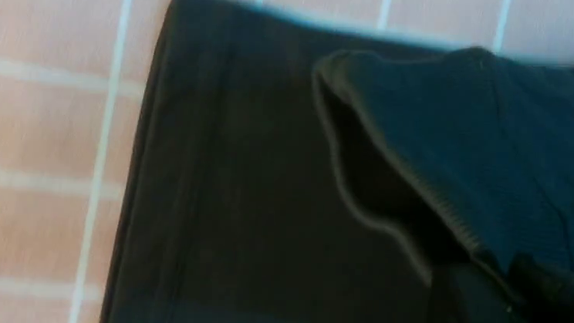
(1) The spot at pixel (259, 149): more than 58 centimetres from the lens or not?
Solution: No.
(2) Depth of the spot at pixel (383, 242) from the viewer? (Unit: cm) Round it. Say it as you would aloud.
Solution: Twenty-seven centimetres.
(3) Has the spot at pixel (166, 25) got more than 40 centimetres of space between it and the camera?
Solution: No.
